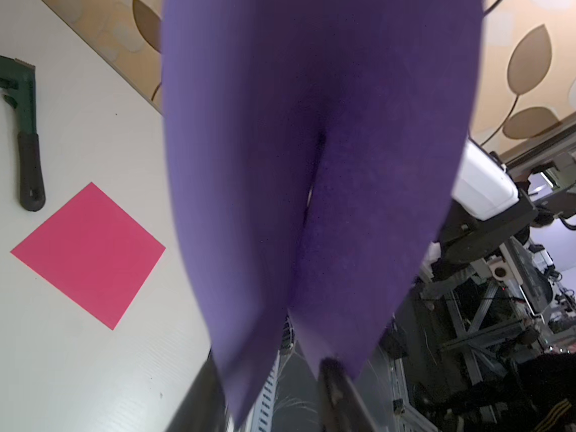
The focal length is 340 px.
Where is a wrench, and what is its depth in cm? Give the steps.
Pixel: (20, 135)
Edges: (3, 56), (45, 199)
Size in the image = sqrt((45 - 3)**2 + (199 - 56)**2) = 149 px
Real size ~ 20.9 cm
Depth = focal length * real size / size in the image = 340 * 20.9 / 149 = 47.7 cm
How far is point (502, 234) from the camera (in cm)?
41.9
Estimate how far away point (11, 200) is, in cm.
40.8
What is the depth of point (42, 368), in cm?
35.0
